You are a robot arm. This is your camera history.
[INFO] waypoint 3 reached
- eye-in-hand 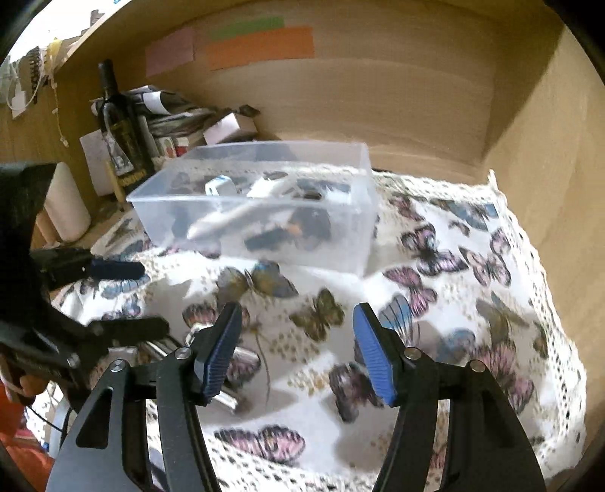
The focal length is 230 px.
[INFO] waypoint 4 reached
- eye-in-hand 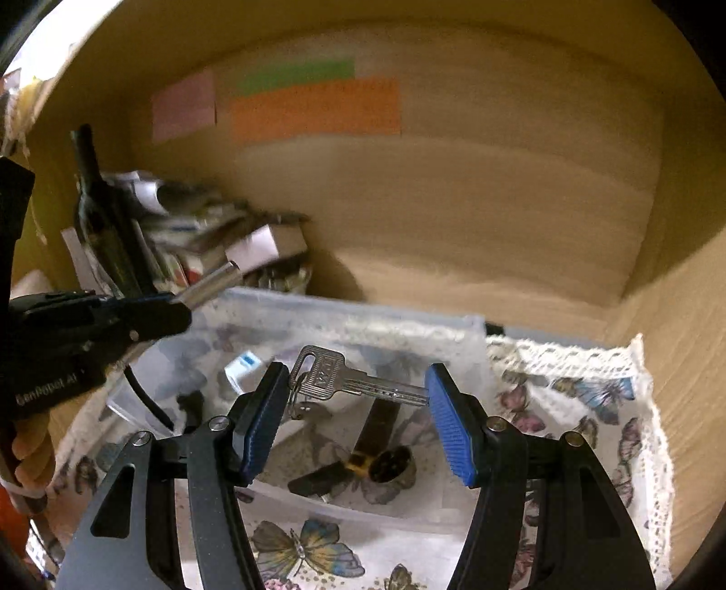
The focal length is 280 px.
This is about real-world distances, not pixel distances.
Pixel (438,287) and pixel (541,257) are 0.133 m apart.
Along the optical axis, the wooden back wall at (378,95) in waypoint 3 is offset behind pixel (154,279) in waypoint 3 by 0.086 m.
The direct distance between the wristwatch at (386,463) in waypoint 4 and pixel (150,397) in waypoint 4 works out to 0.239 m.
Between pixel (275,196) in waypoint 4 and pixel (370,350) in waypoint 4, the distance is 0.218 m.
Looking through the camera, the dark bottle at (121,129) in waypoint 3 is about 0.260 m away.
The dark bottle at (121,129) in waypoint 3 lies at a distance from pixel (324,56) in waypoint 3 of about 0.350 m.
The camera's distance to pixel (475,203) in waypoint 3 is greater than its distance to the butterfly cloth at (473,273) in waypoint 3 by 0.076 m.
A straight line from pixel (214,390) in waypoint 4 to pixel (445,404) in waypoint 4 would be 0.229 m long.
